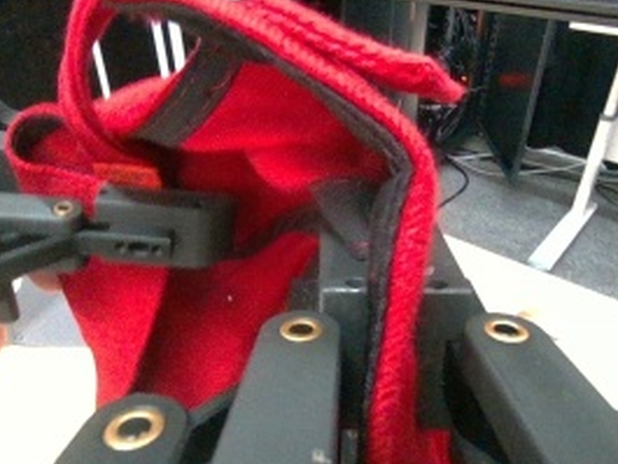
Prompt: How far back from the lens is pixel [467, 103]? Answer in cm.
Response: 207.0 cm.

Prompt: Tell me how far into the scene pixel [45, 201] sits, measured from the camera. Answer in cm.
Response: 14.1 cm.

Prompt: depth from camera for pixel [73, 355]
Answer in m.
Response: 0.484 m.

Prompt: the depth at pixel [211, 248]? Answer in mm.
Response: 143 mm.

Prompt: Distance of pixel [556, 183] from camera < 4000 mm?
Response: Yes.

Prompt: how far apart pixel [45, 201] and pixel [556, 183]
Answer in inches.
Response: 84.1 in.

